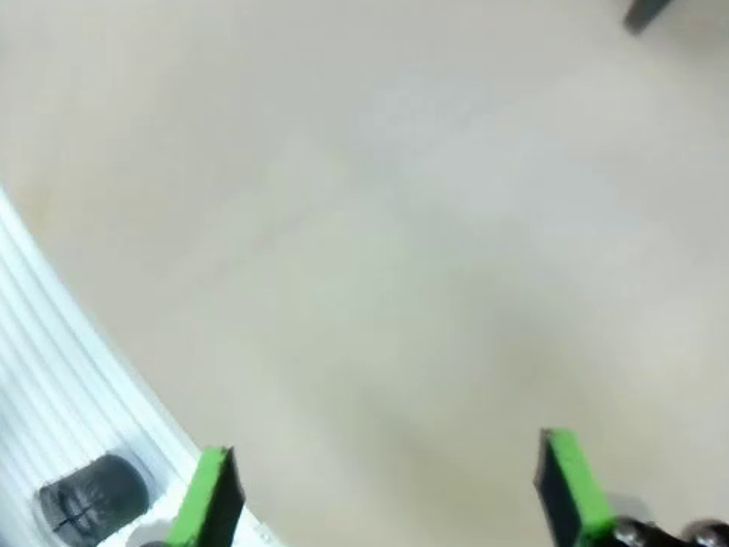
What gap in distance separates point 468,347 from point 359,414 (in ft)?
0.238

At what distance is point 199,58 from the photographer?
30.2 cm

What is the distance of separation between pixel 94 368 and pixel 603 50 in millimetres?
505

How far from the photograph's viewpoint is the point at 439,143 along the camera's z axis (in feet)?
0.904

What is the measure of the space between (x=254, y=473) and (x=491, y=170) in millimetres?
226

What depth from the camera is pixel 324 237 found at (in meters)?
0.296

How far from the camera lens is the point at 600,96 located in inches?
9.96

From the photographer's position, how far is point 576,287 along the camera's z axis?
266 millimetres

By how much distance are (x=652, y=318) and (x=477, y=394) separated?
10.0cm

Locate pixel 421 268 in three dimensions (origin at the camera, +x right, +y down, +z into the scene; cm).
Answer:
(3.0, -0.3, 28.5)

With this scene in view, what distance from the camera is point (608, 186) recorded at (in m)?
0.257

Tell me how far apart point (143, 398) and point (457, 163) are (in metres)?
0.372

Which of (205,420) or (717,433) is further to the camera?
(205,420)

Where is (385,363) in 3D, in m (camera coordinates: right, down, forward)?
(0.011, 0.049, 0.296)

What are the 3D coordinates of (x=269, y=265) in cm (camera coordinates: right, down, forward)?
(-5.3, -0.5, 30.6)

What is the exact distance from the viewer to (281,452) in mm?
318

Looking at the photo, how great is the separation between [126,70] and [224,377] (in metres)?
0.205

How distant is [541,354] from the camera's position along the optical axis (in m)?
0.274

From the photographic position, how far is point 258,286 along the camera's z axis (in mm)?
310

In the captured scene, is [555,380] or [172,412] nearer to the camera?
[555,380]
